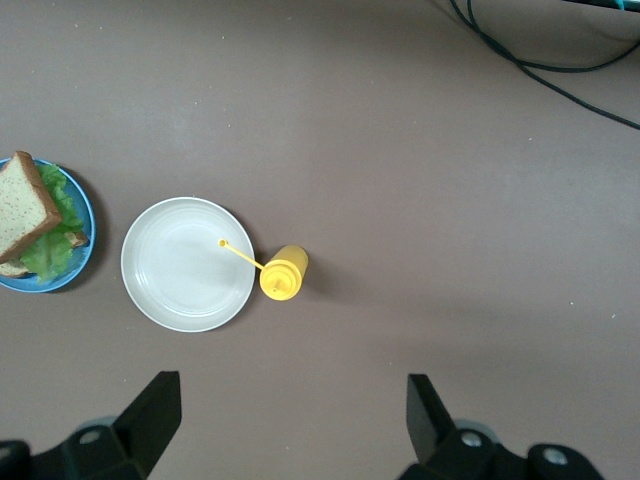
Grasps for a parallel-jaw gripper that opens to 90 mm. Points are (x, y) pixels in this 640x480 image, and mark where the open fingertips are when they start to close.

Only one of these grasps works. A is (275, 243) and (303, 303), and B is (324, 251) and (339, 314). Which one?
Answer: A

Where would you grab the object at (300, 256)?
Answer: [[253, 256], [306, 294]]

